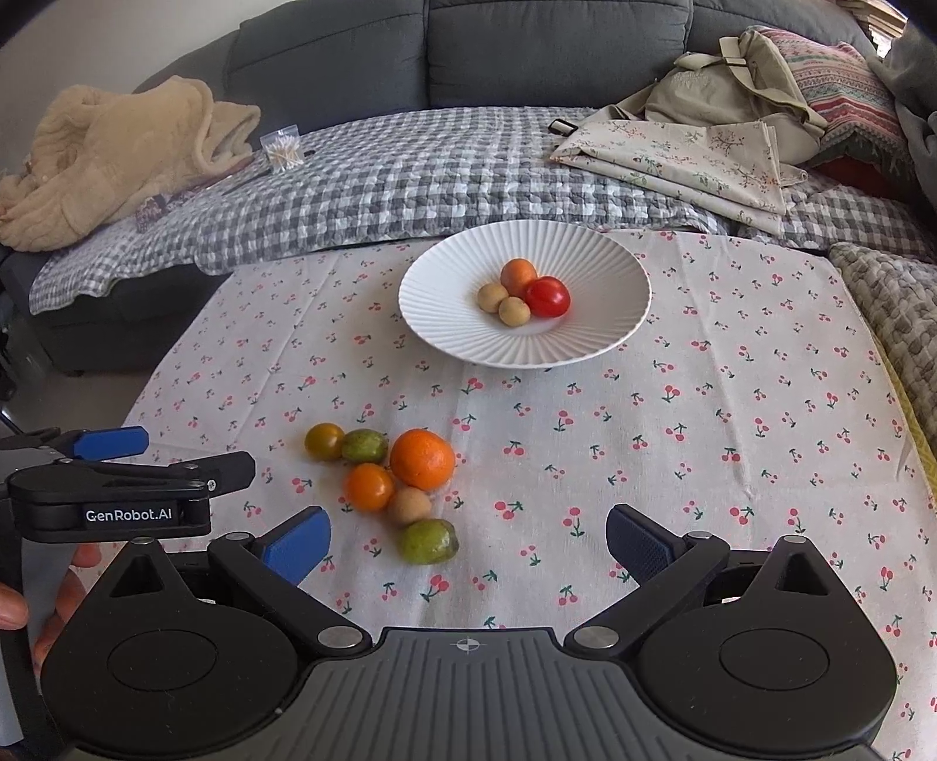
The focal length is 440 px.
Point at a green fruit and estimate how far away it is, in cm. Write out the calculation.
Location: (427, 542)
Endpoints: (398, 549), (455, 535)
Size in pixels = √((455 - 398)² + (549 - 535)²) = 59 px
True size ≈ 3.5 cm
Distance from the camera = focal length × true size / size in pixels = 440 × 3.5 / 59 = 26.1 cm
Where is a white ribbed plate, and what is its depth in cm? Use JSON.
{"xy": [609, 286], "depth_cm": 36.4}
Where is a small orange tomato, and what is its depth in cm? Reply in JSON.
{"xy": [369, 484], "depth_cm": 26.9}
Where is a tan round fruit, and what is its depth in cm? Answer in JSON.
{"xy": [512, 310], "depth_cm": 36.2}
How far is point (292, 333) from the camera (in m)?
0.432
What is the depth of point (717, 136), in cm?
47.9
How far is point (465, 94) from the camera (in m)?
0.781
